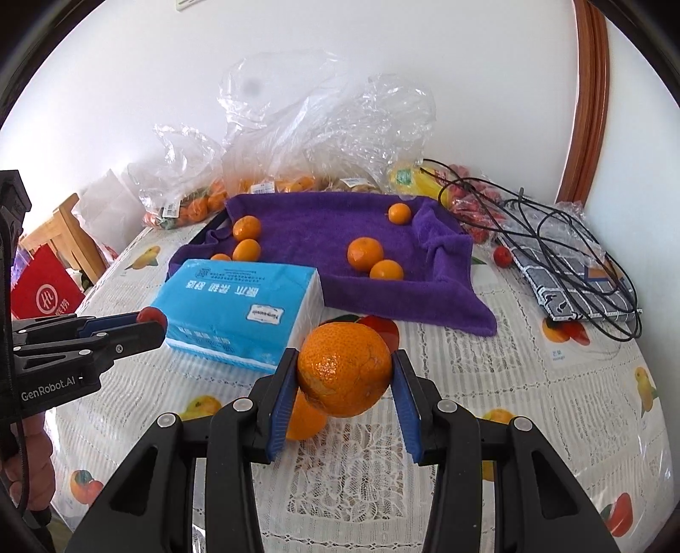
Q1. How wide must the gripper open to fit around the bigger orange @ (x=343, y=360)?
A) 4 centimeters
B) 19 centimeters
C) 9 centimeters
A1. A)

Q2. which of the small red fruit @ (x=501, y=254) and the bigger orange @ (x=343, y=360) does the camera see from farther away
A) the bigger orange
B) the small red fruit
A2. B)

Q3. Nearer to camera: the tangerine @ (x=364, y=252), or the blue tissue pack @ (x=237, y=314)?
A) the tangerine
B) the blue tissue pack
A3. B)

